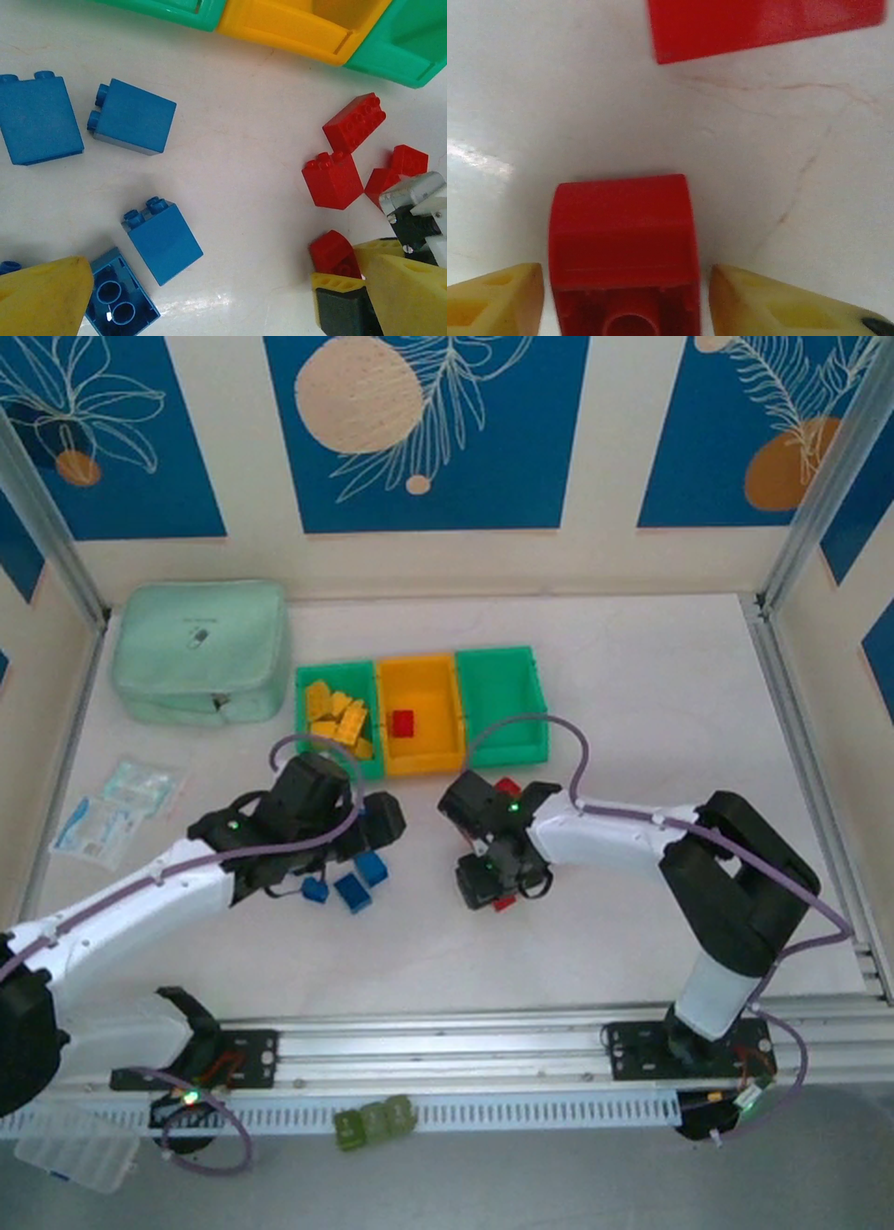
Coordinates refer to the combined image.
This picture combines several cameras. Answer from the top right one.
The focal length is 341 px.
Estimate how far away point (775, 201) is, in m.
0.09
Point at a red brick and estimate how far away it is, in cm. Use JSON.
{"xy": [624, 247], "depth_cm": 7.2}
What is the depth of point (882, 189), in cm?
8.5
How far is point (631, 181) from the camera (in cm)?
8.3
